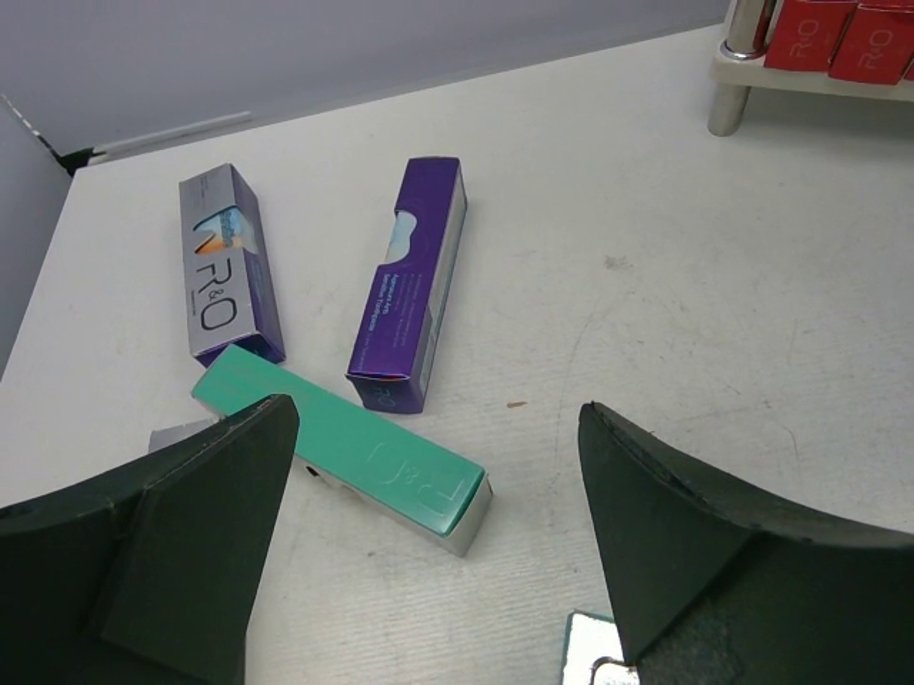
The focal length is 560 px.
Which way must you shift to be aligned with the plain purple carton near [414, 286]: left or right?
Left
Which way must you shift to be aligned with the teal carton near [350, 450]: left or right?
Left
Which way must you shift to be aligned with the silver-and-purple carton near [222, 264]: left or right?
Left
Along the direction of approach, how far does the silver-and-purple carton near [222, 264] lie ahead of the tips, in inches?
Roughly 8.6in
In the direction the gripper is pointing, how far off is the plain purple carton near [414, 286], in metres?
Roughly 0.173m
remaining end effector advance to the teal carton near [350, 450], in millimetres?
Roughly 65mm
